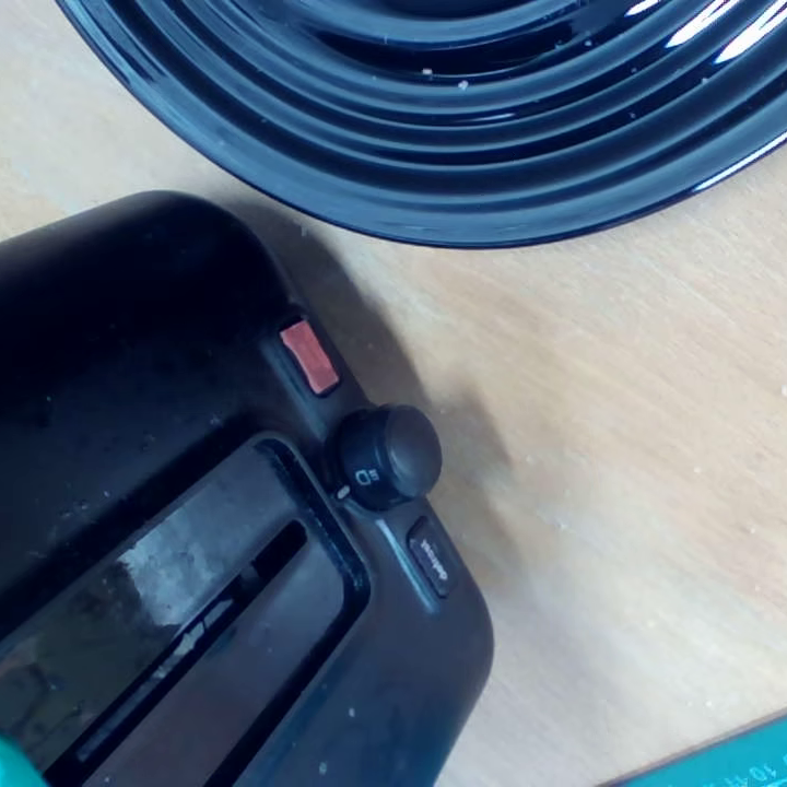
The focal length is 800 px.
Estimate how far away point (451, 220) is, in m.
0.28
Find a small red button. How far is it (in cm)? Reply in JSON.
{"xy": [301, 340], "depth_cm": 28.8}
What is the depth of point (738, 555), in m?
0.31
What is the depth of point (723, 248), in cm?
26.3
